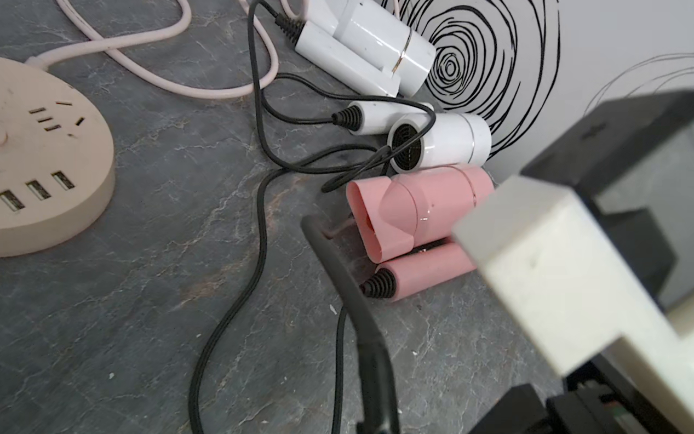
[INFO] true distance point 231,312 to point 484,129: 33.3cm
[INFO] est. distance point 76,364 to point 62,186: 9.1cm
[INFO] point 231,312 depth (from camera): 25.4cm
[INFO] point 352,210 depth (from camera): 32.6cm
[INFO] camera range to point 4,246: 21.1cm
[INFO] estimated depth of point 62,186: 22.3cm
